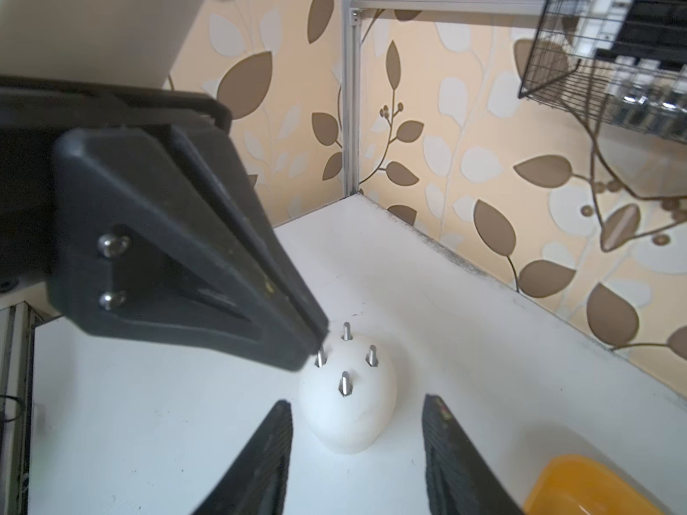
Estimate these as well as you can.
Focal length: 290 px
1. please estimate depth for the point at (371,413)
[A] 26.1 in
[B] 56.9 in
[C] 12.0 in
C
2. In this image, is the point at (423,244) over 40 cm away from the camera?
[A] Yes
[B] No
A
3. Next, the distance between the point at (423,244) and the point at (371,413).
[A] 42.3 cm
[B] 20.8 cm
A
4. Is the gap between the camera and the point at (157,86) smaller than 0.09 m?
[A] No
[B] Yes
A
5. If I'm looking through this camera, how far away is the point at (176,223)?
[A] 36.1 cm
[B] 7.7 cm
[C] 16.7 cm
B
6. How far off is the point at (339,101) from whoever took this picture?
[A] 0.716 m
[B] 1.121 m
A
